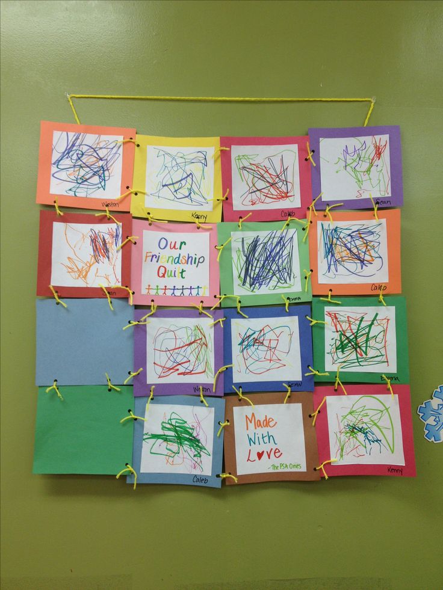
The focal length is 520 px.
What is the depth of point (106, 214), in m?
1.223
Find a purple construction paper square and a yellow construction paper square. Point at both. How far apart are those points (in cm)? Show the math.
Purple construction paper square: pixel (357, 133), depth ≈ 124.3 cm
Yellow construction paper square: pixel (177, 178), depth ≈ 123.7 cm
Offset in the image plane ≈ 44.0 cm
Depth offset = 124.3 − 123.7 = 0.6 cm
Straight-line distance = √(offset in the image plane² + depth offset²) = √(44.0² + 0.6²) = 44.0 cm
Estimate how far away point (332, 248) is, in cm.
123.7
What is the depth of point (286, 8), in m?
1.260
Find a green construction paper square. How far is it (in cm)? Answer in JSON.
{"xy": [83, 430], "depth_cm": 121.1}
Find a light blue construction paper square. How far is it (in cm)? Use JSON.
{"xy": [83, 342], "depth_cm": 121.6}
